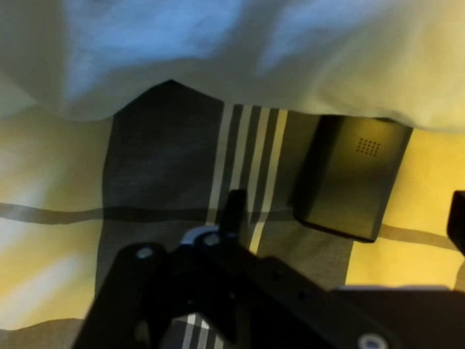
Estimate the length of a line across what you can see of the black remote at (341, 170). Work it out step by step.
True size ≈ 5.1 cm
Edge pixels: (306, 158), (392, 187)
Apparent size = √((392 - 306)² + (187 - 158)²) = 91 px
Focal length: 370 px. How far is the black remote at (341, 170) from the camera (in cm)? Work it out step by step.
Distance from the camera = focal length × true size / apparent size = 370 × 5.1 / 91 = 20.7 cm
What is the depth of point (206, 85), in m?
0.14
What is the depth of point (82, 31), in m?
0.13
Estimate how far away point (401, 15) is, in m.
0.12
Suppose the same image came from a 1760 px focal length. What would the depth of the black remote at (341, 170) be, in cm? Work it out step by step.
Distance from the camera = focal length × true size / apparent size = 1760 × 5.1 / 91 = 98.6 cm
